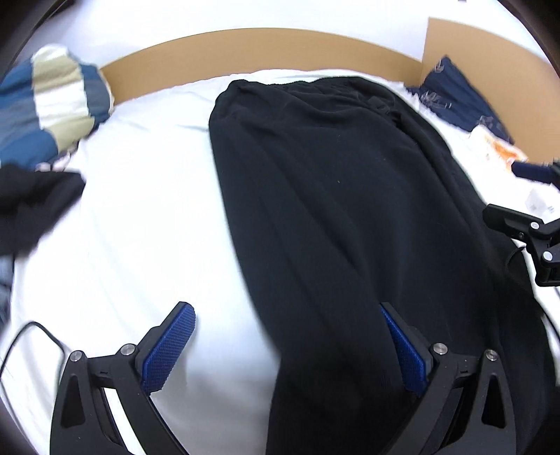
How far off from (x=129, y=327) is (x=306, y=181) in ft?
0.598

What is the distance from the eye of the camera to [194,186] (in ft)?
0.657

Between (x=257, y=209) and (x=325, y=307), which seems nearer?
(x=325, y=307)

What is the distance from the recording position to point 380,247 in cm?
15.2

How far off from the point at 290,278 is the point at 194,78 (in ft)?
2.905

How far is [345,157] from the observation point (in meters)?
0.217

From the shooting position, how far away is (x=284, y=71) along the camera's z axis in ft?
2.089

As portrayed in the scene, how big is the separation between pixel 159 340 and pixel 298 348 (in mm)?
72

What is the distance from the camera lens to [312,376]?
0.098 m

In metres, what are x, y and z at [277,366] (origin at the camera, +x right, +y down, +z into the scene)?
(-0.002, 0.072, 0.107)

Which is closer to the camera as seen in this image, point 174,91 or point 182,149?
point 182,149

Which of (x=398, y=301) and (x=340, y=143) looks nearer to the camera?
(x=398, y=301)

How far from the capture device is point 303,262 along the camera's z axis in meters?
0.136

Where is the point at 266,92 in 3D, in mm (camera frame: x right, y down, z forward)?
(-28, -289, 353)

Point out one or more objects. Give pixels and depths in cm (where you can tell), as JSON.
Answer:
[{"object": "black trousers", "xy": [333, 210], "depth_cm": 16.6}, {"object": "brown headboard", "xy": [252, 49]}, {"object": "thin dark cable", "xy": [35, 323]}]

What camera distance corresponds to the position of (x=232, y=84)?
1.318 feet

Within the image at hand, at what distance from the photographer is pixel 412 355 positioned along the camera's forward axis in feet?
0.217

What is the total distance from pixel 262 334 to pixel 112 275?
12.5 centimetres
